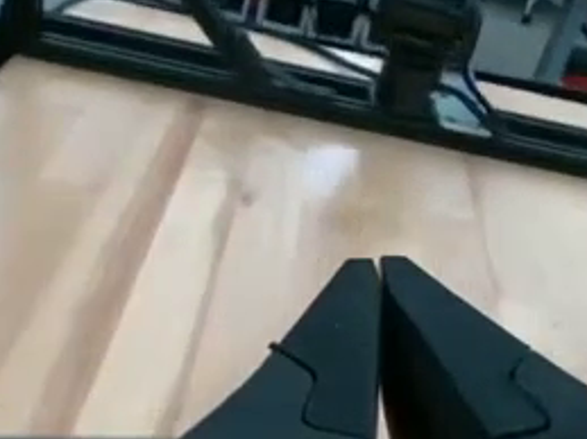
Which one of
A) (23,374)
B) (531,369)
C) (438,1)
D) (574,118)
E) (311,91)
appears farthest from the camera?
(574,118)

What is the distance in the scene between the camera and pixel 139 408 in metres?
0.372

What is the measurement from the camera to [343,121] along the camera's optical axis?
0.667m

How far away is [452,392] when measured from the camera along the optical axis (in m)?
0.069

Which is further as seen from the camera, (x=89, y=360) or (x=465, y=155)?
(x=465, y=155)

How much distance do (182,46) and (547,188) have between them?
0.365 m

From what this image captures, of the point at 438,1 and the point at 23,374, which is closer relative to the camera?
the point at 23,374

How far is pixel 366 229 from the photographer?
539mm

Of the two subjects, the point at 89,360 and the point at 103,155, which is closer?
the point at 89,360

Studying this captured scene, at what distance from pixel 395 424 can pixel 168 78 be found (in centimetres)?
60.3

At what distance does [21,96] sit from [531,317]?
43.3 cm

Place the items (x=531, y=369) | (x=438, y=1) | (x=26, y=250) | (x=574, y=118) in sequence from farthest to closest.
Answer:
(x=574, y=118) > (x=438, y=1) > (x=26, y=250) > (x=531, y=369)

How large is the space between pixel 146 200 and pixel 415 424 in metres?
0.451

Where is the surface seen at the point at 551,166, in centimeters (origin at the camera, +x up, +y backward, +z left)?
(5.0, -67.5, -24.0)

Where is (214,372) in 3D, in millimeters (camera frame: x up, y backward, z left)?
(-81, -400, 42)

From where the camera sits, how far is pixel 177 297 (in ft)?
1.450

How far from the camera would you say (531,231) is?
1.906 ft

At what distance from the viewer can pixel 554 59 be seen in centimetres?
257.8

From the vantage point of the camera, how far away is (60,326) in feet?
1.330

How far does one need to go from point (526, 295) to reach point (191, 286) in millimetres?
233

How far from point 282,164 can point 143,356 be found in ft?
0.784

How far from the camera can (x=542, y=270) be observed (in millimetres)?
542

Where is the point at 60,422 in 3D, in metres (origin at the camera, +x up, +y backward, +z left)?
(-0.096, -0.357, 0.111)
